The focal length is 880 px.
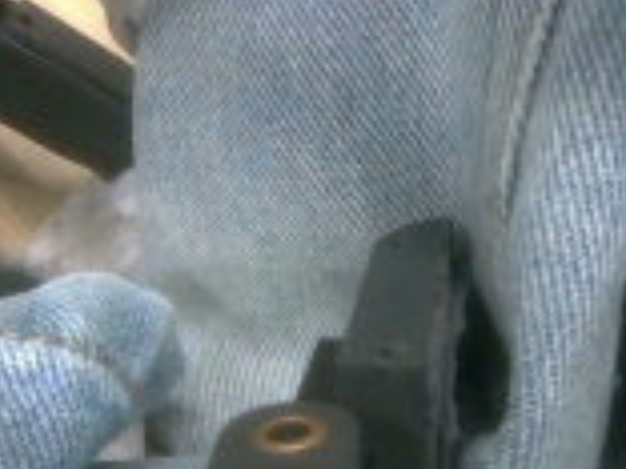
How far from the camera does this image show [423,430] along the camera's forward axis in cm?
7.4

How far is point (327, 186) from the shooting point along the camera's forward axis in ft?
0.381

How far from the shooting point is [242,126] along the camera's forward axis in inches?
4.83

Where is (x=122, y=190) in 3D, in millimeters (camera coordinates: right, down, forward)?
(-37, -9, 183)

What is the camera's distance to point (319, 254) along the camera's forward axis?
118 millimetres

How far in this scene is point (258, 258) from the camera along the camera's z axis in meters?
0.124

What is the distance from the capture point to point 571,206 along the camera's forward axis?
83 mm

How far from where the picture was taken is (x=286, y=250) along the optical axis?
121 millimetres

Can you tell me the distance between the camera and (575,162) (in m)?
0.083

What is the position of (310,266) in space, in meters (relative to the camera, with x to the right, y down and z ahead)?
(0.000, 0.004, 0.119)

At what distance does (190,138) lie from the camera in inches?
5.09

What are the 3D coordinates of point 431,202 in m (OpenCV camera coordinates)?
(0.015, -0.004, 0.105)
